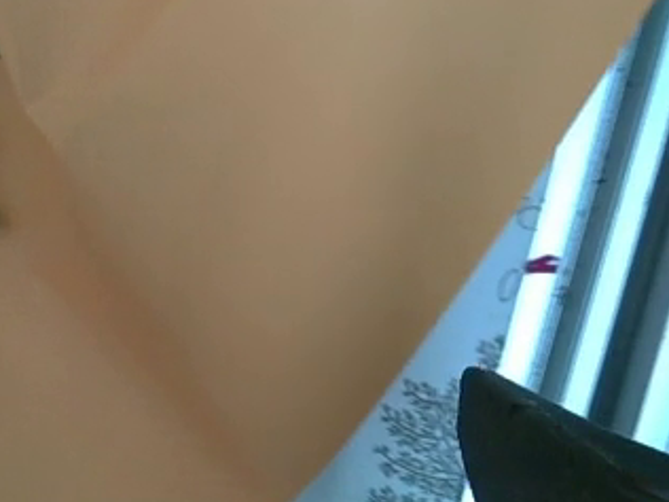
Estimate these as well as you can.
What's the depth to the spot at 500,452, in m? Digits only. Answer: 0.131
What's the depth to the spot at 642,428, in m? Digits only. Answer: 0.210
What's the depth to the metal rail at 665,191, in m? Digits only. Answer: 0.211
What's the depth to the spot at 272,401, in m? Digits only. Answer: 0.201
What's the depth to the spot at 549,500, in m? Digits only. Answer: 0.114
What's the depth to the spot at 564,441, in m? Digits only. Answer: 0.110
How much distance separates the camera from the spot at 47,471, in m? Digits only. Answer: 0.198
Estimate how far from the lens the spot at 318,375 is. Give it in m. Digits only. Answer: 0.200
